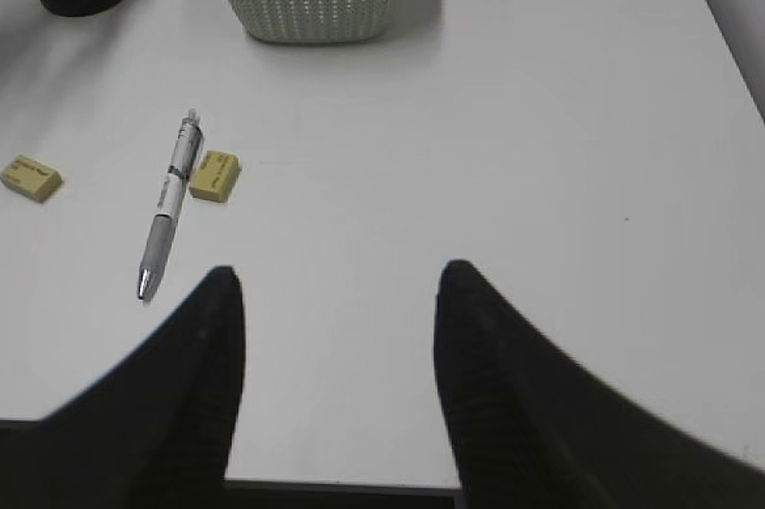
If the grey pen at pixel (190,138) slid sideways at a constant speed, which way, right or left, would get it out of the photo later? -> right
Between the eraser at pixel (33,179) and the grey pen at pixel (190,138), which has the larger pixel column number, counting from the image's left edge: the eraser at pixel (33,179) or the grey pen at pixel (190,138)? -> the grey pen
